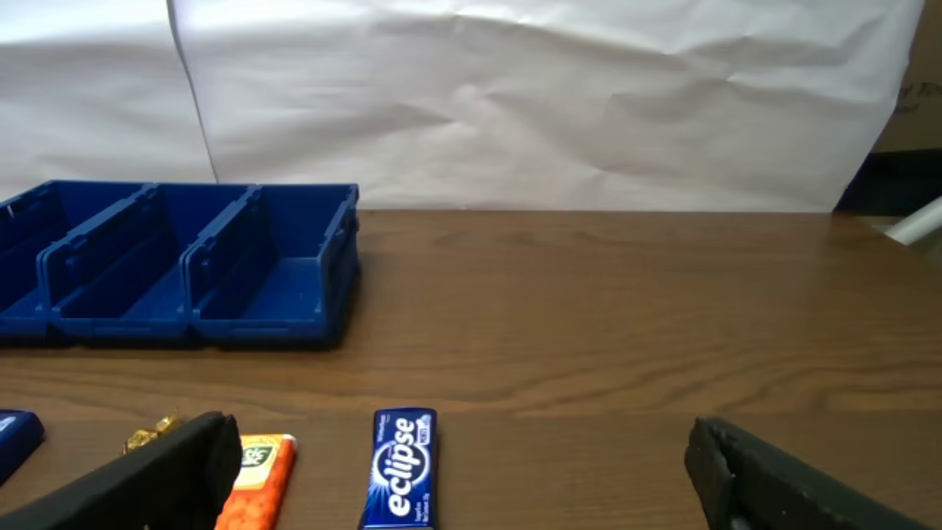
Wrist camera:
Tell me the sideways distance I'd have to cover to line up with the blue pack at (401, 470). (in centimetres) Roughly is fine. 4 left
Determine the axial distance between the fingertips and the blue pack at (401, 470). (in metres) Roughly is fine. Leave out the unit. 0.11
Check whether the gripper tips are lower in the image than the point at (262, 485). no
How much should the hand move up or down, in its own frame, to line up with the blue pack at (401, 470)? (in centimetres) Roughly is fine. 15 down
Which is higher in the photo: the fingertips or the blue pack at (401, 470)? the fingertips
